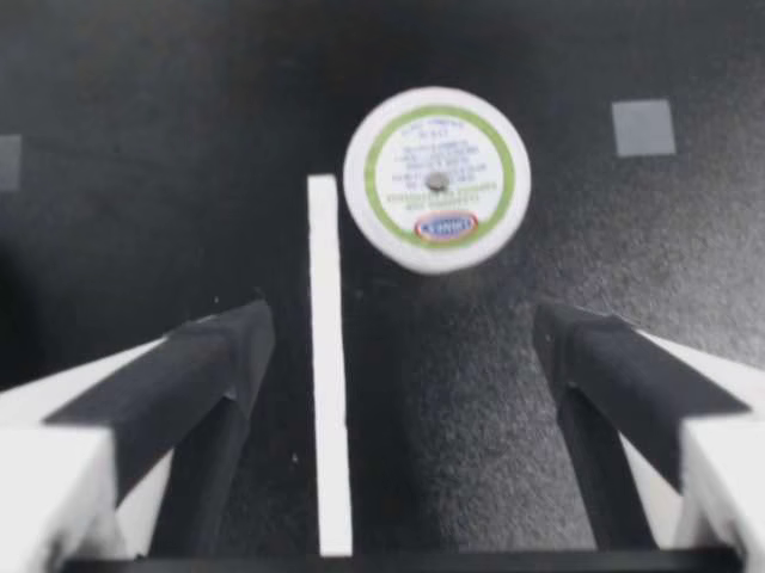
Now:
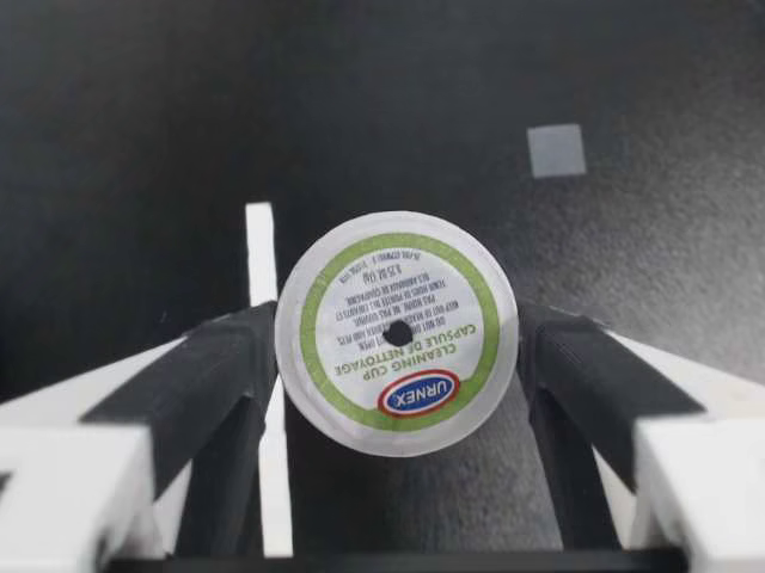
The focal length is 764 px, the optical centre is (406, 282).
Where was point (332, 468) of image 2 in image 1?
[394, 464]
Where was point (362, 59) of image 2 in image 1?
[437, 24]
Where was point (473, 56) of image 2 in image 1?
[557, 25]
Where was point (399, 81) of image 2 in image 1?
[476, 49]
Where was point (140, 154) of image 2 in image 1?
[196, 118]
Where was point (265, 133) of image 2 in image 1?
[331, 100]
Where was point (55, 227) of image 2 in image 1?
[102, 193]
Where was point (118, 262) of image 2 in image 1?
[169, 233]
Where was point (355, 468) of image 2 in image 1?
[419, 465]
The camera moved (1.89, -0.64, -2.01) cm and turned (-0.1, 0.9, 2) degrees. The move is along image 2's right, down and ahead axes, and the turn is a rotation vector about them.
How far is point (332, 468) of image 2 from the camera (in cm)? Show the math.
Same point in image 1: (394, 464)
Lens distortion: small
Corrected for the turn = (394, 464) rotated by (0.1, -0.9, -2) degrees = (388, 463)
Parallax in x = 388 - 332 = 56 px
Pixels from centre = 388 - 406 = -18 px
Depth = (focal length * move right - pixels from centre * move ahead) / parallax = (764 * 1.89 - (-18) * (-2.01)) / 56 = (1443.96 - 36.18) / 56 = 1407.78 / 56 = 25.1 cm
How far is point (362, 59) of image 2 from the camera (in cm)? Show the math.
Same point in image 1: (437, 24)
Lens distortion: small
Corrected for the turn = (437, 24) rotated by (0.1, -0.9, -2) degrees = (416, 22)
Parallax in x = 416 - 362 = 54 px
Pixels from centre = 416 - 406 = 10 px
Depth = (focal length * move right - pixels from centre * move ahead) / parallax = (764 * 1.89 - 10 * (-2.01)) / 54 = (1443.96 - (-20.1)) / 54 = 1464.06 / 54 = 27.1 cm
